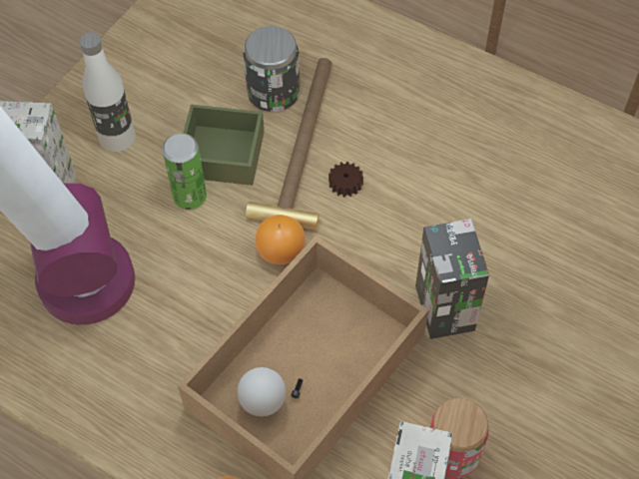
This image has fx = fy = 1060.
distance camera to the ball at pixel 262,391: 142 cm
distance camera to the jar at pixel 463,435: 134 cm
distance camera to the bin at pixel 227,142: 172 cm
distance camera to the gear at pixel 345,179: 165 cm
distance camera to point 68,301: 153 cm
distance camera to point 217,129: 173 cm
camera depth of point 283,433: 145 cm
point 311,380 distance from viewpoint: 150 cm
